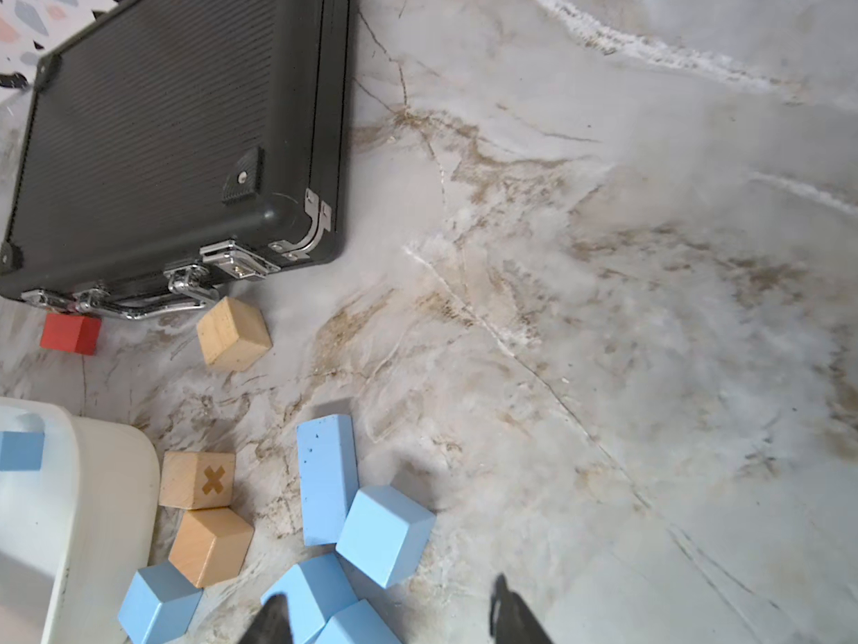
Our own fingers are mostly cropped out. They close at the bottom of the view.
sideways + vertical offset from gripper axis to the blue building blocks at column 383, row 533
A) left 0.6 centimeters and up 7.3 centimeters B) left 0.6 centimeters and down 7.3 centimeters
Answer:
B
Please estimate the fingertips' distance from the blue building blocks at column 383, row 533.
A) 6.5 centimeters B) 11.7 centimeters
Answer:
B
